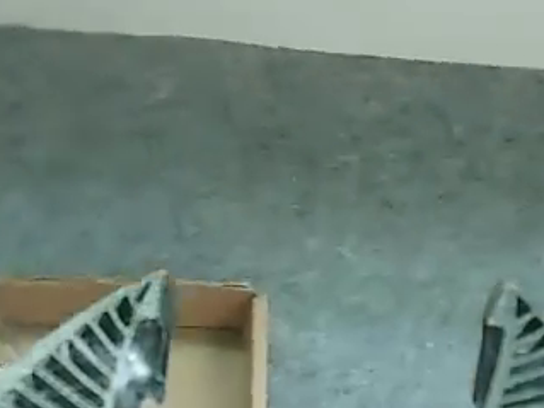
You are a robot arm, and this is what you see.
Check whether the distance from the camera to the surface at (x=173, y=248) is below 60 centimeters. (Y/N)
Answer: Y.
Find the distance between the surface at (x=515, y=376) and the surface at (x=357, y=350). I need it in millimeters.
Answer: Approx. 261 millimeters.
